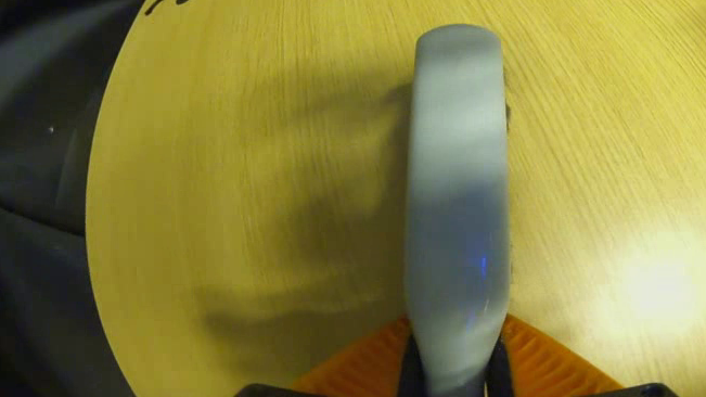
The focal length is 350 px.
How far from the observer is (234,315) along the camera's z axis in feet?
0.693

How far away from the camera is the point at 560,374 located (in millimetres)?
81

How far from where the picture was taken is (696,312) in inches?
4.08

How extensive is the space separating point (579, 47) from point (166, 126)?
0.331 m

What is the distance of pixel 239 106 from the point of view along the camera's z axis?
0.803 feet

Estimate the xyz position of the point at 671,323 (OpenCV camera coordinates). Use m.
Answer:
(0.152, 0.082, 0.110)

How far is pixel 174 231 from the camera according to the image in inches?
9.73

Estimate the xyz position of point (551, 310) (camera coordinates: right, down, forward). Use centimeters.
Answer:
(9.0, 6.5, 13.9)

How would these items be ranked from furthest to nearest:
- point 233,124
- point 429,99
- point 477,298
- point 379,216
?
point 233,124
point 379,216
point 429,99
point 477,298

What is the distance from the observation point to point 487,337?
3.78 inches

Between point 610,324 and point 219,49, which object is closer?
point 610,324

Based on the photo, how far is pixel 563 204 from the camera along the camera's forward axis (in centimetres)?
14.5

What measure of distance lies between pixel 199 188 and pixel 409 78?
6.85 inches

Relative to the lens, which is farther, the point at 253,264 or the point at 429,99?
the point at 253,264

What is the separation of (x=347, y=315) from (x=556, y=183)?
0.440 feet

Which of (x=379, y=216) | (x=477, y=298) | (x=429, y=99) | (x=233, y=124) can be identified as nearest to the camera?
(x=477, y=298)

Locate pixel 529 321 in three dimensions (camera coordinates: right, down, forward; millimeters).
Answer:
(80, 70, 142)

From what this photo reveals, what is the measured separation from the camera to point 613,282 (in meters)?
0.128

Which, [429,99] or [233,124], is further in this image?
[233,124]

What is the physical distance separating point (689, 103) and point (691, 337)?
15.5 centimetres

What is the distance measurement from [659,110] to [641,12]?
3.45 inches

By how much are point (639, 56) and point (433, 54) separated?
0.138 m

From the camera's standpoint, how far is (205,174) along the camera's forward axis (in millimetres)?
244
